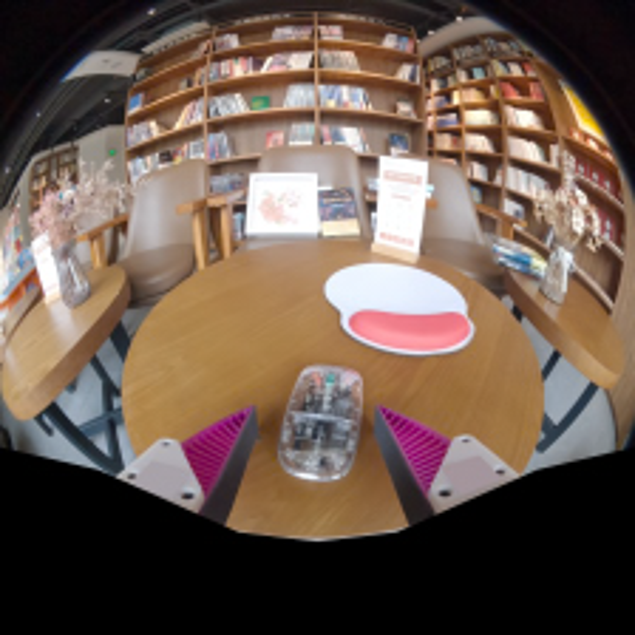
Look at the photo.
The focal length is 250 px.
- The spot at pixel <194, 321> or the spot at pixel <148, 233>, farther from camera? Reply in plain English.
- When the spot at pixel <194, 321> and the spot at pixel <148, 233> are compared by camera distance, the farther is the spot at pixel <148, 233>.
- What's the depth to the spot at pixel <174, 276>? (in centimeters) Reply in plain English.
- In camera coordinates, the spot at pixel <174, 276> has a depth of 74.2 centimetres.
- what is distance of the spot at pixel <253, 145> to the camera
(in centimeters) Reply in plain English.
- Along the camera's viewing axis, the spot at pixel <253, 145> is 174.0 centimetres out.
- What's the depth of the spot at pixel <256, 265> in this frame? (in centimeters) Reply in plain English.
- The estimated depth of the spot at pixel <256, 265> from the camera is 47.9 centimetres.
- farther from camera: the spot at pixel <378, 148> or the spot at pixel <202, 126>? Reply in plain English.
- Out of the spot at pixel <378, 148> and the spot at pixel <202, 126>, the one further from the camera is the spot at pixel <378, 148>.
